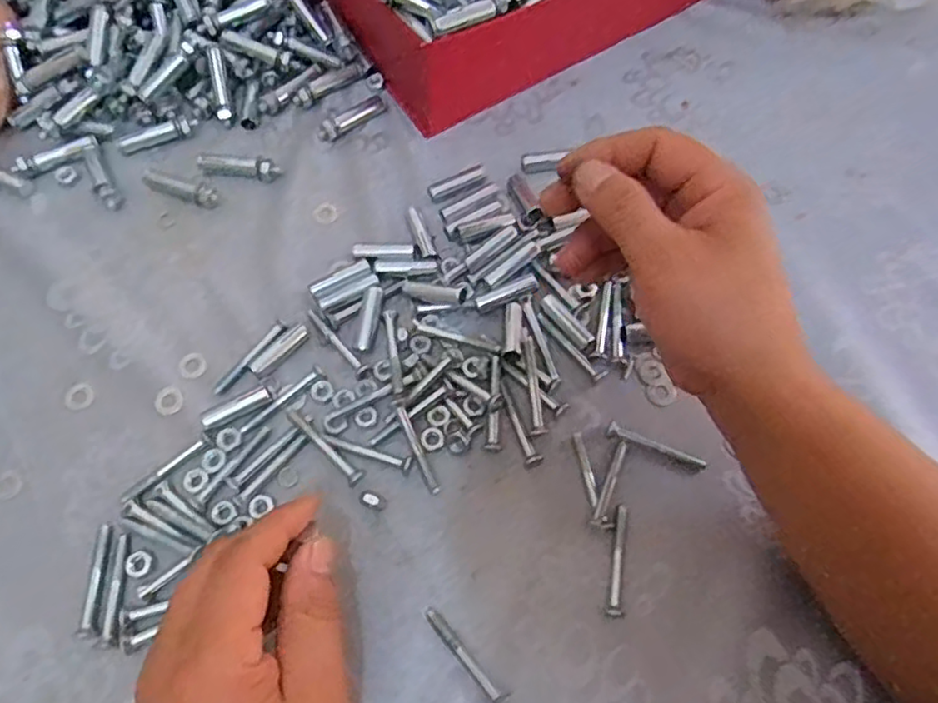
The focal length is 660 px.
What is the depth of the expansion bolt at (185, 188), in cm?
43.0
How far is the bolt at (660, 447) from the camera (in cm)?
36.6
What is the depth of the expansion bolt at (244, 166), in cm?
44.0
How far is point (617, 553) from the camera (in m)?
0.338
